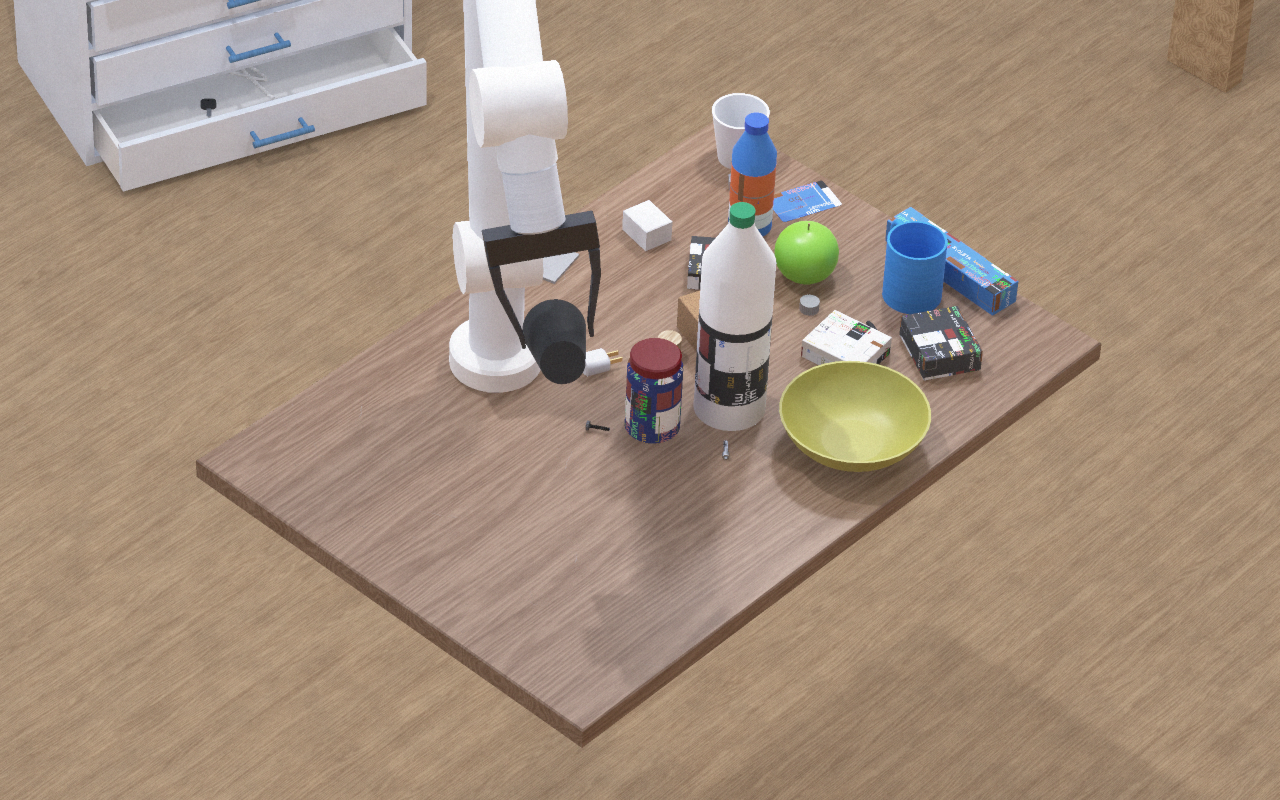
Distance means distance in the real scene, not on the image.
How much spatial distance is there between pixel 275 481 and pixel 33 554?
4.330ft

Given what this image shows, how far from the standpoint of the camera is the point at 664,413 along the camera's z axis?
18.103 feet

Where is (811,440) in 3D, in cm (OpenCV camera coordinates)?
(20.7, 4.9, 556.1)

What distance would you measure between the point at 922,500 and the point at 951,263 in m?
1.145

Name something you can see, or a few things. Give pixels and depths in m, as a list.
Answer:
- jar [654, 391]: 5.491 m
- box [940, 343]: 5.662 m

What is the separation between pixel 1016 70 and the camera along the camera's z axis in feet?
25.114

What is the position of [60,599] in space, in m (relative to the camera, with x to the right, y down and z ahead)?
(-0.837, 0.288, 6.649)

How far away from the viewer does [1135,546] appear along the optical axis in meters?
6.813

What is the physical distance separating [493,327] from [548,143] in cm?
52.1

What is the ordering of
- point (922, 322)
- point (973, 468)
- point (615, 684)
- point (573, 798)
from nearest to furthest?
point (615, 684) → point (922, 322) → point (573, 798) → point (973, 468)

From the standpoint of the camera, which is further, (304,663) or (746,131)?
(304,663)

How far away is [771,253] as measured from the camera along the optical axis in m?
5.449

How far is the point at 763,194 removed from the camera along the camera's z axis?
580.3 centimetres

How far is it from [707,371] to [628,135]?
6.567ft

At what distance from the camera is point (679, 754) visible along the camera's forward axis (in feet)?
21.210

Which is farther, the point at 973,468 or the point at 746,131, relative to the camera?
the point at 973,468

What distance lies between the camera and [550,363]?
16.871 feet

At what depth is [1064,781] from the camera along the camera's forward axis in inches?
254.05
